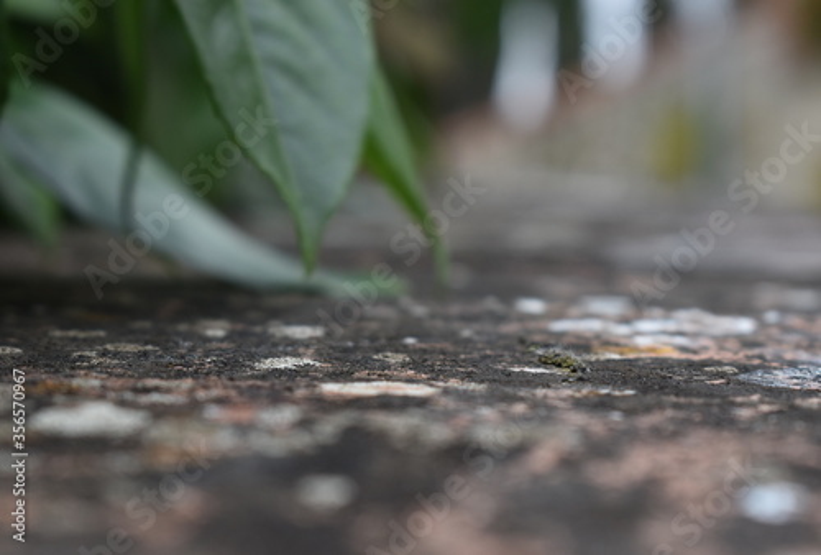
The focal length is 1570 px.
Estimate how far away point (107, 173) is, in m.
0.403
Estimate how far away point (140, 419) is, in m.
0.263
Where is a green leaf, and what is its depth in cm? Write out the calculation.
Pixel: (398, 163)
Edge pixels: (375, 71), (444, 281)
Size in pixels = √((444 - 375)² + (281 - 71)²) = 221 px
Actual size ≈ 5.0 cm
Depth = focal length · actual size / size in pixels = 1570 · 5.0 / 221 = 35.5 cm
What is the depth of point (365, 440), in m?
0.256
